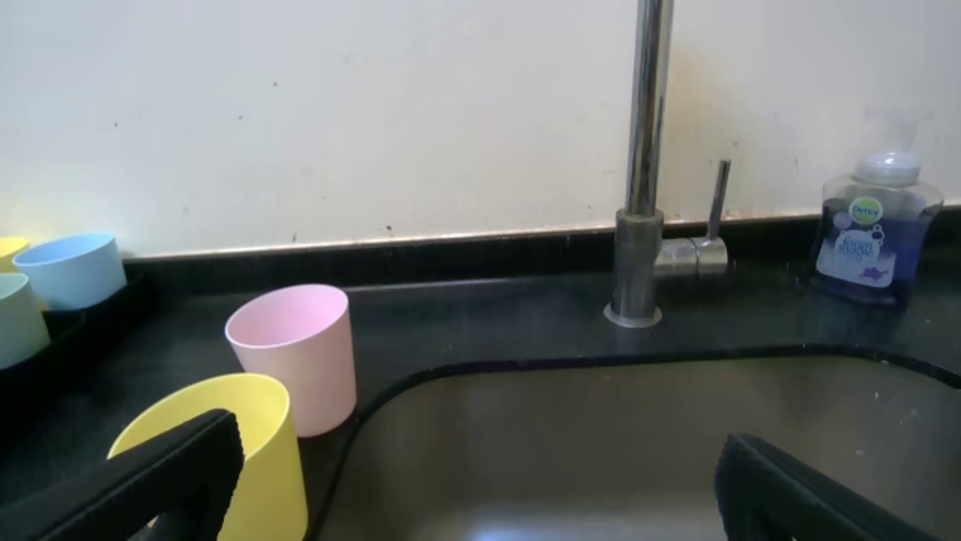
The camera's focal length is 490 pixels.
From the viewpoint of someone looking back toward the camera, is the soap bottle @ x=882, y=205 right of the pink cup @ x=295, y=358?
no

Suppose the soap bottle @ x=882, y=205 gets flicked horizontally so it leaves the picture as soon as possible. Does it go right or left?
right

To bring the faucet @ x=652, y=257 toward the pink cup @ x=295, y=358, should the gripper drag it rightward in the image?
no

